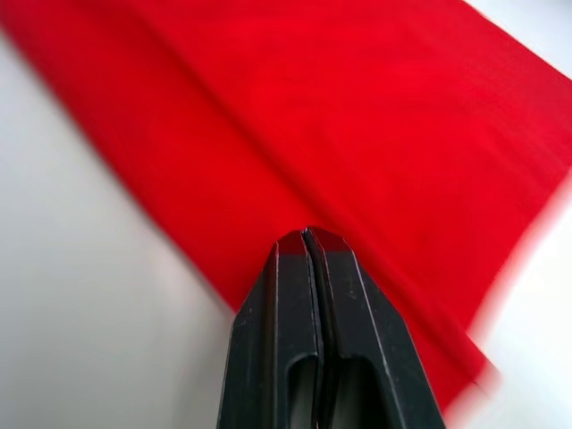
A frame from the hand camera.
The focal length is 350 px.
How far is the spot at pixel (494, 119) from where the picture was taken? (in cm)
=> Approx. 18.1 cm
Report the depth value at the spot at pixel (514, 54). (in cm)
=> Approx. 22.7 cm
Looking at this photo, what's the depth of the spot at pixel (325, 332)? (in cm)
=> Approx. 6.0 cm
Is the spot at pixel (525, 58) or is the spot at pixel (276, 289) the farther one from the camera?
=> The spot at pixel (525, 58)
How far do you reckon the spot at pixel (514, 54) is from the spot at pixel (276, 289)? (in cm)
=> Approx. 25.1 cm
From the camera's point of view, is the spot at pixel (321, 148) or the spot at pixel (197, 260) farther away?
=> The spot at pixel (321, 148)
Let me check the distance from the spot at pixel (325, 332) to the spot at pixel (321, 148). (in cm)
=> Approx. 8.2 cm
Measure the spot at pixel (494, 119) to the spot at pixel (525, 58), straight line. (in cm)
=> Approx. 8.5 cm
